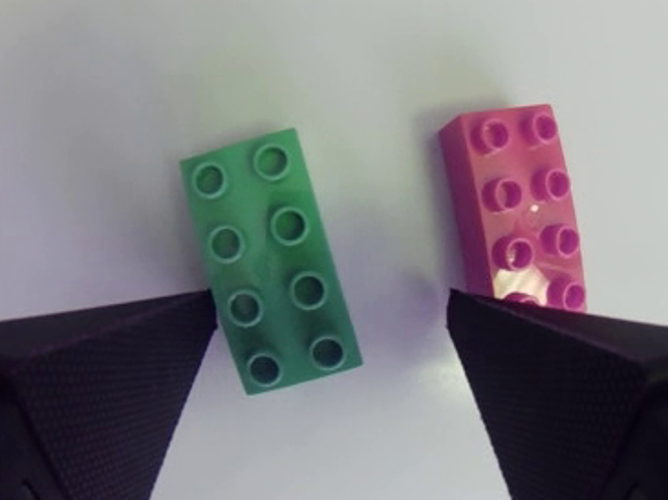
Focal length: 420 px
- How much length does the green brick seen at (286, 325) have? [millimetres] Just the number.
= 63
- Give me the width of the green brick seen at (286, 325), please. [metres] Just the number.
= 0.030
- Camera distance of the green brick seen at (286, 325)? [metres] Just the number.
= 0.100
